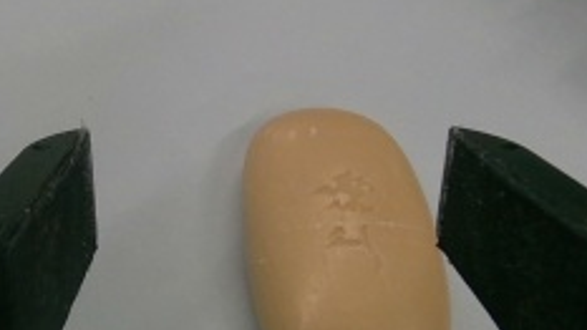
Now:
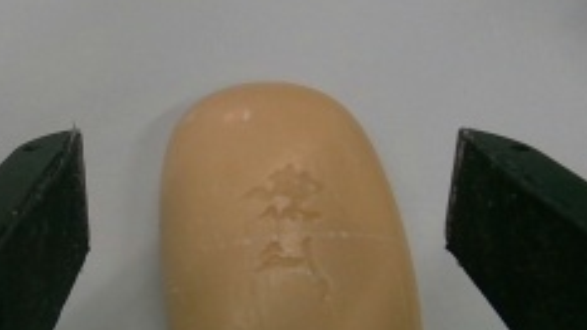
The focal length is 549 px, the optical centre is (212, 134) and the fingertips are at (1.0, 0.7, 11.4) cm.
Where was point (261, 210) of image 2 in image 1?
[328, 202]
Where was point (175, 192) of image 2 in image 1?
[257, 188]
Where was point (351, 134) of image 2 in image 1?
[393, 150]
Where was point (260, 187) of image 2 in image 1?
[326, 186]
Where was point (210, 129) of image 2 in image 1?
[283, 141]
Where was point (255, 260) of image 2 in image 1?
[325, 239]
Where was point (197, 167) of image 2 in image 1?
[276, 169]
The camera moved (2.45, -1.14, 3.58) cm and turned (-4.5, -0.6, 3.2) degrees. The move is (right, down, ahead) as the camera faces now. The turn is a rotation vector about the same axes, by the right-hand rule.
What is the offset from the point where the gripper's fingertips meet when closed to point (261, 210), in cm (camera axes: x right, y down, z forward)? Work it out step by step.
Same point in image 1: (328, 202)
Lens distortion: small
Without the rotation = (328, 202) rotated by (4.5, 0.6, -3.2) degrees = (336, 152)
Disparity in x = 336 - 261 = 75 px
Pixels from centre = 336 - 212 = 124 px
Depth = (focal length * move right - pixels from centre * move ahead) / disparity = (549 * 2.45 - 124 * 3.58) / 75 = (1345.05 - 443.92) / 75 = 901.13 / 75 = 12.0 cm
Right of the camera = (x - centre x) * depth / focal length = (261 - 212) * 12.0 / 549 = 1.1 cm
Down from the camera = (y - centre y) * depth / focal length = (210 - 134) * 12.0 / 549 = 1.7 cm
From the fingertips = (right, down, depth) - fingertips = (1.1, 1.7, 12.0) - (1.0, 0.7, 11.4) = (0.1, 1.0, 0.6) cm
Between the fingers? maybe
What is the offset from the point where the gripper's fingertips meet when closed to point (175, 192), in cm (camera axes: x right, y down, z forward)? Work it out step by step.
Same point in image 1: (257, 188)
Lens distortion: small
Without the rotation = (257, 188) rotated by (4.5, 0.6, -3.2) degrees = (264, 142)
Disparity in x = 264 - 175 = 89 px
Pixels from centre = 264 - 212 = 52 px
Depth = (focal length * move right - pixels from centre * move ahead) / disparity = (549 * 2.45 - 52 * 3.58) / 89 = (1345.05 - 186.16) / 89 = 1158.89 / 89 = 13.0 cm
Right of the camera = (x - centre x) * depth / focal length = (175 - 212) * 13.0 / 549 = -0.9 cm
Down from the camera = (y - centre y) * depth / focal length = (192 - 134) * 13.0 / 549 = 1.4 cm
From the fingertips = (right, down, depth) - fingertips = (-0.9, 1.4, 13.0) - (1.0, 0.7, 11.4) = (-1.9, 0.7, 1.6) cm
Between the fingers? maybe
